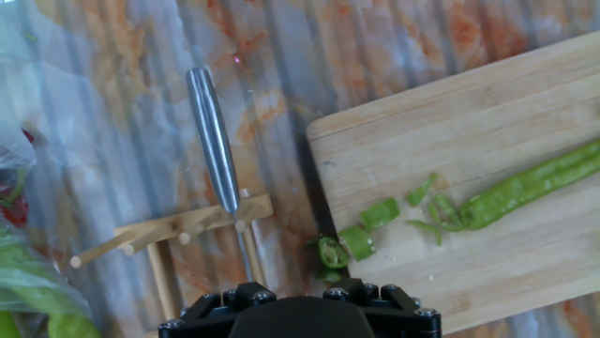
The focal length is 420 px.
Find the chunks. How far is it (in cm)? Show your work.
Position in the image: (356, 238)
Opposite edges: (349, 227), (365, 259)
Span in the image = sqrt((365 - 349)^2 + (259 - 227)^2) = 36 px
True span ≈ 3.2 cm
Distance from the camera = focal length * true span / span in the image = 420 * 3.2 / 36 = 37.3 cm
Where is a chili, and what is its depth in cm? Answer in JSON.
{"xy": [525, 188], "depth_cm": 37.6}
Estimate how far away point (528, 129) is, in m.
0.396
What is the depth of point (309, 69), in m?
0.421
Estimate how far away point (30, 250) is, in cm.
40.1
